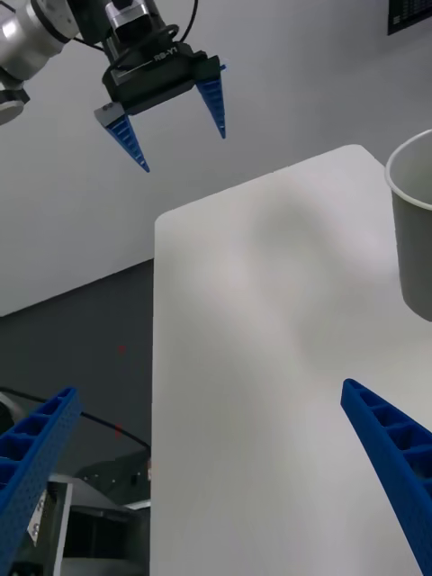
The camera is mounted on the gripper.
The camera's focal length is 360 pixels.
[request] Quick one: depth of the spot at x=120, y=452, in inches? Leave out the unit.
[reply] 53.6
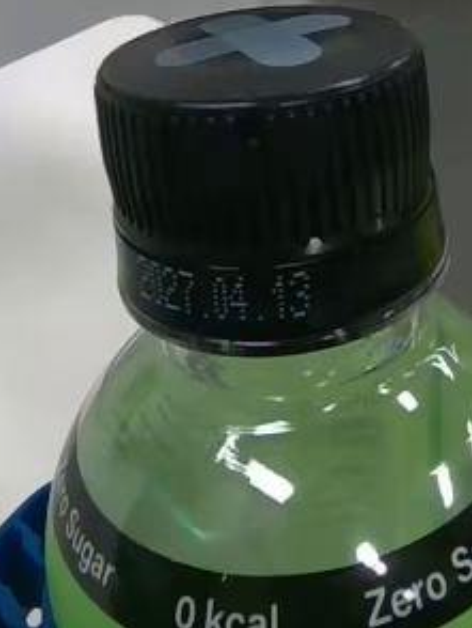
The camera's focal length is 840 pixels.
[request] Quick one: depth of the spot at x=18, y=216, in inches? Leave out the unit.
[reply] 27.0
